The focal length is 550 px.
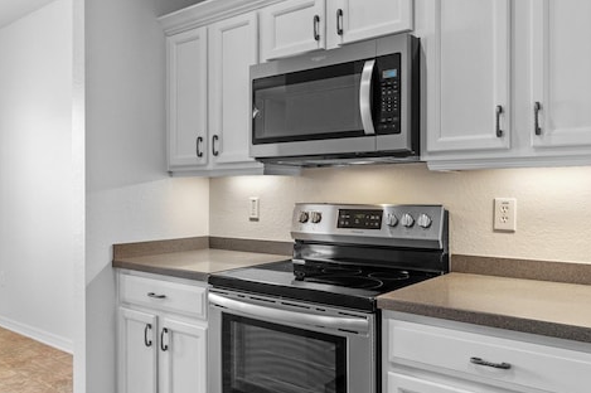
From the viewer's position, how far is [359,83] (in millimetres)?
2113

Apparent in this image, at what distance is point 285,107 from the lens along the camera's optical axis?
2365 mm

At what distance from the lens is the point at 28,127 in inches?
183

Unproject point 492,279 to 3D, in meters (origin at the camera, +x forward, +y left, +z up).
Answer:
(2.10, -0.74, -0.31)

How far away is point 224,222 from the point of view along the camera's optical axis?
3.15m

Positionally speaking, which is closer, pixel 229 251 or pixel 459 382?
pixel 459 382

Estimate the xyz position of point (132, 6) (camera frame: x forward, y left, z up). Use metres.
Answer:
(2.82, 0.85, 0.99)

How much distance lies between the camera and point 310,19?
2.35 metres

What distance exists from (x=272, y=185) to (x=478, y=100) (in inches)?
50.6

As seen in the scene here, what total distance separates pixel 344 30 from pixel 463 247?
1004 mm

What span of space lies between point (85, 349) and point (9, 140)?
9.99 feet

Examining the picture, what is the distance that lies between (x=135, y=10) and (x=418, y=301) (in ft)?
6.89

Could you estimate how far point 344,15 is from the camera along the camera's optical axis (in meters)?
2.24

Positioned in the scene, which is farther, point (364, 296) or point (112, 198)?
point (112, 198)

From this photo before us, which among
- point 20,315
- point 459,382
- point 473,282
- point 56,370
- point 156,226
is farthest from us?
point 20,315

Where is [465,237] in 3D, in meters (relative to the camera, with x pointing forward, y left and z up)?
(2.25, -0.69, -0.17)

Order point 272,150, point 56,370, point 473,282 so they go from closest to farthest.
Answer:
point 473,282, point 272,150, point 56,370

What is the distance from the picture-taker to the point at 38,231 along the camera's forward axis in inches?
178

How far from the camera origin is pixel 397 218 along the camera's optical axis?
7.68 ft

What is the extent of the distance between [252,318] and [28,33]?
3.79m

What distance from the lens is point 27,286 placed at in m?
4.67

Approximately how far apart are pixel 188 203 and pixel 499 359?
1990 millimetres
